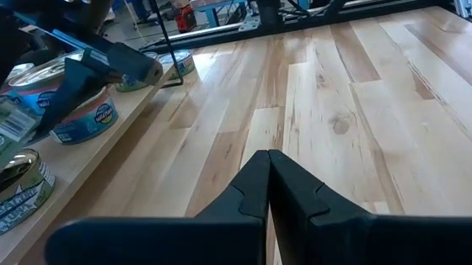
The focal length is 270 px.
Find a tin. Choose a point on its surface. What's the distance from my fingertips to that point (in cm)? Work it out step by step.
Where the fingertips would meet: at (270, 164), depth: about 11.0 cm
Tin: at (94, 116), depth: about 32.3 cm
Forward = object depth - fingertip depth = 32.3 - 11.0 = 21.3 cm
Right of the fingertips: about -18.9 cm
Down from the fingertips: about -1.9 cm
Straight-line distance = sqrt(forward^2 + right^2 + down^2) = sqrt(21.3^2 + (-18.9)^2 + (-1.9)^2) = 28.5 cm
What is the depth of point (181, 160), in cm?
32.8
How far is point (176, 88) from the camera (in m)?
0.520
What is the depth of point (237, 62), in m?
0.560
